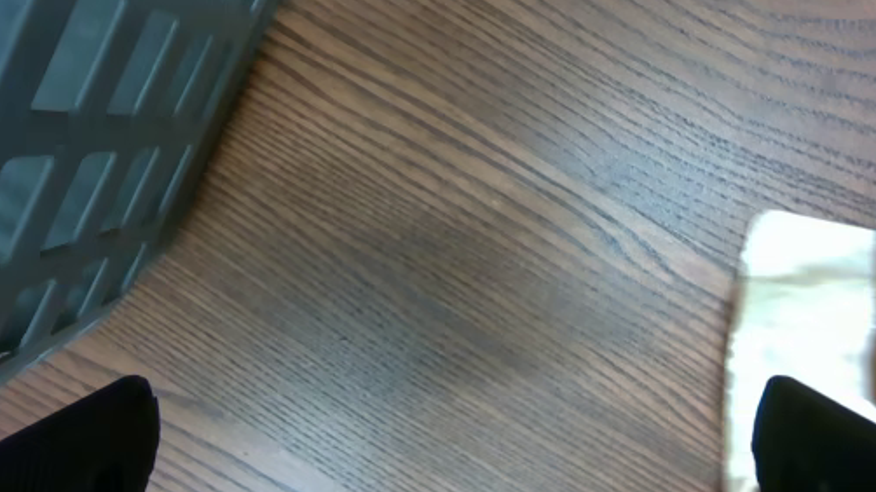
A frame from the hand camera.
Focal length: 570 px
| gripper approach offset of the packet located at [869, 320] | 0.106 metres. |
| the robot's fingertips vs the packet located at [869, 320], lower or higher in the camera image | Lower. |
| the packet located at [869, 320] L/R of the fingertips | Right. |
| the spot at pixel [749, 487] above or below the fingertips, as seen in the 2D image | Below. |
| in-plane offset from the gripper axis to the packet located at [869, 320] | 0.165 metres right, 0.062 metres down. |
